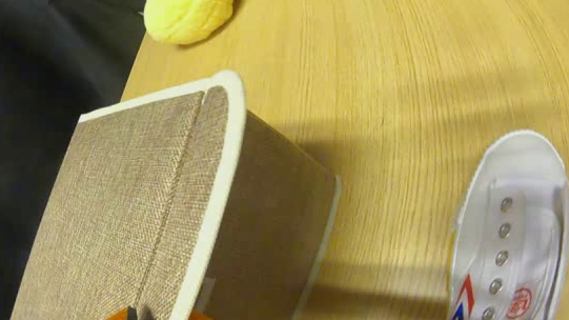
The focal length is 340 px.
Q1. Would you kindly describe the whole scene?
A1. A brown, woven-textured box with pale trim sits on a light wood-grain surface, with a rounded yellow object behind it. On the right is a white object with a row of round silvery spots and some red and blue markings. Bits of orange show at the bottom edge, and the area at the left is dark.

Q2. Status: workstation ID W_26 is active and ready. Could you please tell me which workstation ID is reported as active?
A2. The active workstation ID is W_26.

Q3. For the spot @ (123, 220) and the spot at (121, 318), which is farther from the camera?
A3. spot @ (123, 220)

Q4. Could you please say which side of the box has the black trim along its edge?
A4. The trim along the box's edges is actually off-white, not black.

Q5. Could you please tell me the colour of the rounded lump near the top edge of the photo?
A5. Bright yellow

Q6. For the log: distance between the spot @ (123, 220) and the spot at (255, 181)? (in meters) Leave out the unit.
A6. 0.077

